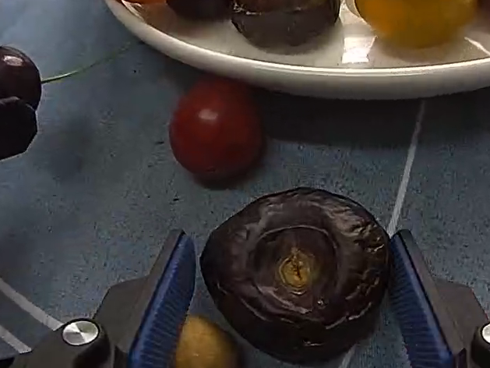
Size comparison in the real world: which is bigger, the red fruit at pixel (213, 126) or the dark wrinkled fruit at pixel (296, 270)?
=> dark wrinkled fruit
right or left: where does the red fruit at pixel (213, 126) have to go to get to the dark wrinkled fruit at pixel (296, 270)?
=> right
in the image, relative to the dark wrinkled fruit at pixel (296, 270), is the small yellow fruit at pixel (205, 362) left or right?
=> left
